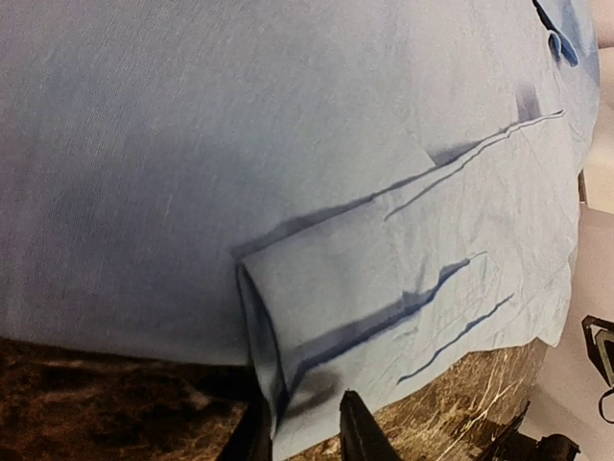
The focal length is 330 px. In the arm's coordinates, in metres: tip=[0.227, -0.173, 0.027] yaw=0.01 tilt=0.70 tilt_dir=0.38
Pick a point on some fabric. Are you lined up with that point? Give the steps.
Fabric: at (363, 162)
Spot straight below the gripper: (296, 398)
Error right in the picture ~ 0.033 m
Error up in the picture ~ 0.073 m
Picture right, in the arm's axes = (cos(yaw), sin(yaw)) = (cos(0.01), sin(0.01)) = (1.000, 0.010)
Picture up, in the arm's axes = (-sin(yaw), cos(yaw)) = (-0.010, 1.000)
Move = error right * picture right + error up * picture up = 0.033 * (1.000, 0.010) + 0.073 * (-0.010, 1.000) = (0.032, 0.073) m
Target = tip + move = (0.227, -0.173) + (0.032, 0.073) = (0.259, -0.100) m
Length of the move = sqrt(0.032**2 + 0.073**2) = 0.080 m
Lined up (within 0.02 m)? 0.080 >= 0.02, so no
